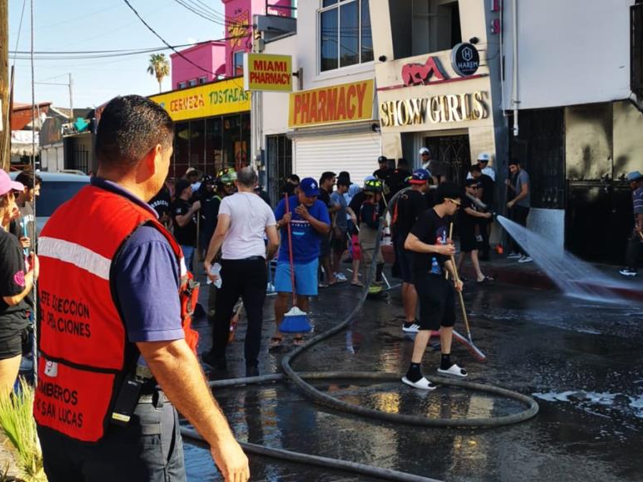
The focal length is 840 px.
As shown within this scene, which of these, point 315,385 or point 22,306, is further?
point 315,385

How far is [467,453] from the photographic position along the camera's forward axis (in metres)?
5.51

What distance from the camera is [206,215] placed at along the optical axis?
1117 centimetres

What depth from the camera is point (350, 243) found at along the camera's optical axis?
1544 centimetres

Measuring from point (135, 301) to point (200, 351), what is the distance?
6793mm

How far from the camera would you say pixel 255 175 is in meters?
8.10

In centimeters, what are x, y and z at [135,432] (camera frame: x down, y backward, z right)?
(57, -255, -56)

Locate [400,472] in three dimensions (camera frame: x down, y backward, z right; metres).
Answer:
(1.35, -4.89, 0.46)

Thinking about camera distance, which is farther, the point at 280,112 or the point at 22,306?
the point at 280,112

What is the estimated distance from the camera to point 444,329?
752 cm

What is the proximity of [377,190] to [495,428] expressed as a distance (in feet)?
24.3

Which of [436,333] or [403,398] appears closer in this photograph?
[403,398]

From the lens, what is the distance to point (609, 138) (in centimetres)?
1483

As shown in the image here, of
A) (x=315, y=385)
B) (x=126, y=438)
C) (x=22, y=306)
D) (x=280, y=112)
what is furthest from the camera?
(x=280, y=112)

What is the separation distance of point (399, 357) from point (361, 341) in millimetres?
923

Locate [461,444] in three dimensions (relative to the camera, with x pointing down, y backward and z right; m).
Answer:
(1.38, -5.67, 0.94)

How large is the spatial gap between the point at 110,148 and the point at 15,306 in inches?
95.2

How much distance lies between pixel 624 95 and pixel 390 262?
5.78m

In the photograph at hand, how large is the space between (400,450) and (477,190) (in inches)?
398

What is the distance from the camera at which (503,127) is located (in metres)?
17.4

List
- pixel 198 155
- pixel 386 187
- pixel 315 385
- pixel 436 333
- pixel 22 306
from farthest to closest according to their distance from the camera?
pixel 198 155
pixel 386 187
pixel 436 333
pixel 315 385
pixel 22 306

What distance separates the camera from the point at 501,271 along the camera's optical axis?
14738 mm

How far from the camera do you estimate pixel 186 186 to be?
11.9 metres
